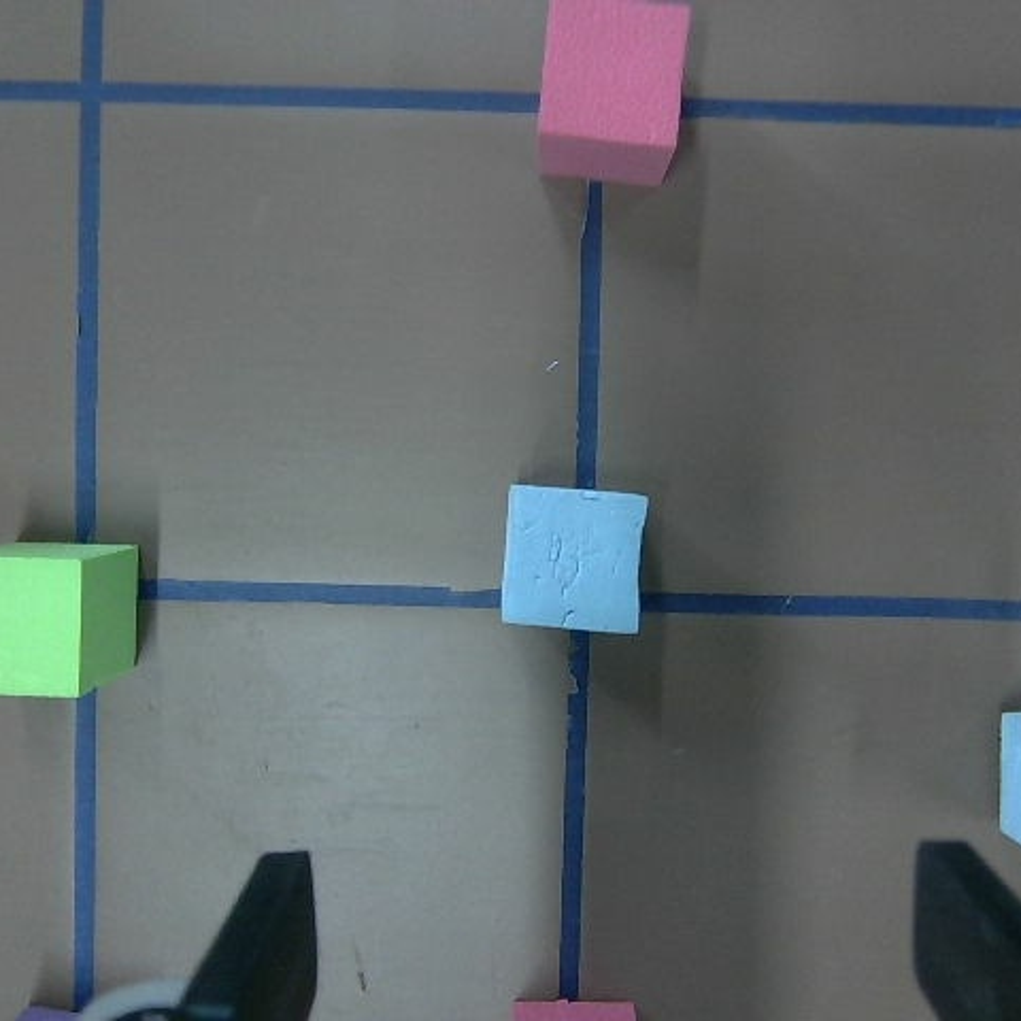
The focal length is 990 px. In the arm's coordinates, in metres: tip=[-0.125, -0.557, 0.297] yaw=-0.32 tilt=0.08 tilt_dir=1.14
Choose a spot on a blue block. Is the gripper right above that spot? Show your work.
Blue block: pixel (571, 575)
Going straight down, the gripper lands at: (560, 629)
Offset right in the image ≈ 0.005 m
Offset up in the image ≈ 0.023 m
Image right, in the arm's axes = (cos(yaw), sin(yaw)) = (cos(-0.32), sin(-0.32)) = (0.949, -0.315)
Image up, in the arm's axes = (-sin(yaw), cos(yaw)) = (0.315, 0.949)
Move = offset right × image right + offset up × image up = 0.005 × (0.949, -0.315) + 0.023 × (0.315, 0.949) = (0.012, 0.020) m
New position = tip + move = (-0.125, -0.557) + (0.012, 0.020) = (-0.113, -0.537) m
Distance to move = √(0.012² + 0.020²) = 0.023 m
Lined up (within 0.02 m)? 0.023 ≥ 0.02, so no
